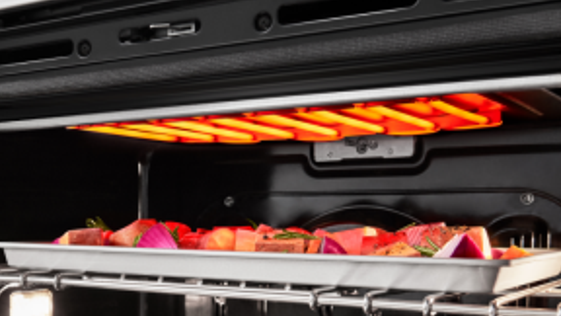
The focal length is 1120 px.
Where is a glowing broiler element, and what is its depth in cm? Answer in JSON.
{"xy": [320, 121], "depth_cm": 109.2}
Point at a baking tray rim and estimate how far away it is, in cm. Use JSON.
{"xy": [295, 258], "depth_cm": 100.6}
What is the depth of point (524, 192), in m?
1.109
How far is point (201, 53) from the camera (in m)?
0.918
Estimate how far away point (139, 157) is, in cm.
138.7
